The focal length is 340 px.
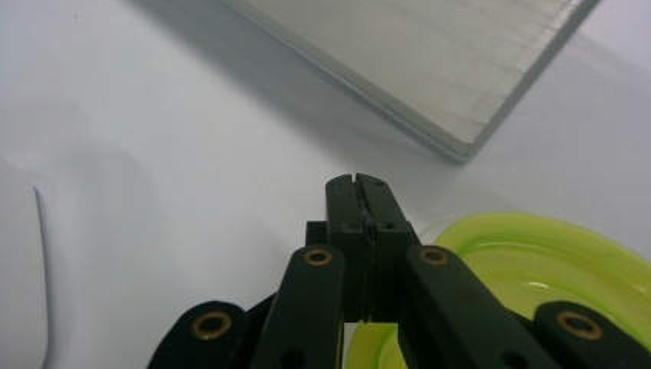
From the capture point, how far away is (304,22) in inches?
8.29

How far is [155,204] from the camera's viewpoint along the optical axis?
167 mm

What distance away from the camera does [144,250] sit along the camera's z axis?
0.515 ft

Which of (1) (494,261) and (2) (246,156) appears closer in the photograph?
(1) (494,261)

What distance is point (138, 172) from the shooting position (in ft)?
0.575

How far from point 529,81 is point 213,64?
196 millimetres

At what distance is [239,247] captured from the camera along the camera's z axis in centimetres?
15.9

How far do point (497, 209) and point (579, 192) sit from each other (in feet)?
0.159

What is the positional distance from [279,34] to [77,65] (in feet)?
0.418

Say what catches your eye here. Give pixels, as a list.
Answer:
- round see-through yellow-green plastic plate (539, 260)

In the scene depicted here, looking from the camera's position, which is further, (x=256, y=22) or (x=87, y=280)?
(x=256, y=22)

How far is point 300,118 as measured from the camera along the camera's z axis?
0.640ft

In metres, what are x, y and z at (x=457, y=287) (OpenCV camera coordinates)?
(0.024, 0.019, 0.061)

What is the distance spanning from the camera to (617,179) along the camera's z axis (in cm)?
18.3

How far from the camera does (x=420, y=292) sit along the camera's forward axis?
0.063m

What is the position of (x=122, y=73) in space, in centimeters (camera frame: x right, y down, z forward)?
(-12.5, -6.9, 20.6)

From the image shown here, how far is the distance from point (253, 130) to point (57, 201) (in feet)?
0.341

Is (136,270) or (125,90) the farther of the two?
(125,90)
